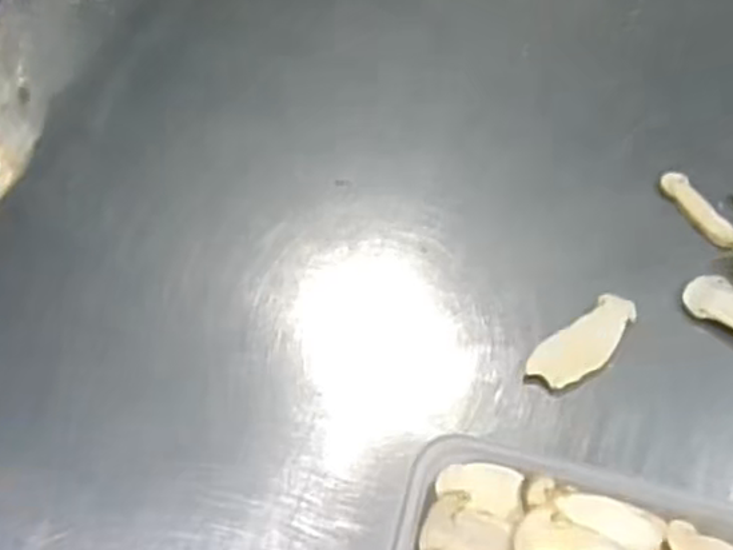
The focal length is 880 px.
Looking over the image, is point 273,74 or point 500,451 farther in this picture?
point 273,74

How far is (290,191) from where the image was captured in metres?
0.45

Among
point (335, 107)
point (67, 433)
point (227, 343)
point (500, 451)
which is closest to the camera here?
point (500, 451)

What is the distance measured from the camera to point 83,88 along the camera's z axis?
0.46m

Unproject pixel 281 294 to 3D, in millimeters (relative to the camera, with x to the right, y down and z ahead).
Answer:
(-42, 9, 427)

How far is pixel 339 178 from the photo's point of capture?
1.529 feet

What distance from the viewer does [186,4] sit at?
0.51m

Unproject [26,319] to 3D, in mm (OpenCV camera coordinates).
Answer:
(-149, 20, 383)

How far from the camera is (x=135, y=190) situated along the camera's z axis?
433mm

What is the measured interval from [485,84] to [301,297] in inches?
6.57

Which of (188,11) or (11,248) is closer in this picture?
(11,248)

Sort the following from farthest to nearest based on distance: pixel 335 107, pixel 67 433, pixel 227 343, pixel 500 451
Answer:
pixel 335 107, pixel 227 343, pixel 67 433, pixel 500 451

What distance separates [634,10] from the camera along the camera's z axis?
511 millimetres

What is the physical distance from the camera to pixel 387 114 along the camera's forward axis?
486mm

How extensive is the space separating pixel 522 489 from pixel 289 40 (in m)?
0.30

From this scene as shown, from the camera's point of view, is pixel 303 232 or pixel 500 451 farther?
pixel 303 232

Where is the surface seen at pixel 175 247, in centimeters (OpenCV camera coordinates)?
(-9.2, -1.3, 42.1)

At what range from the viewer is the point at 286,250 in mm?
436

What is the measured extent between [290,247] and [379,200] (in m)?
0.06

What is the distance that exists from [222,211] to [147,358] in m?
0.09

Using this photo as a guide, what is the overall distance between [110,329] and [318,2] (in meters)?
0.24

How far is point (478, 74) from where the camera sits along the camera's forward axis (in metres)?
0.50

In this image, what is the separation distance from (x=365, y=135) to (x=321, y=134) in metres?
0.02
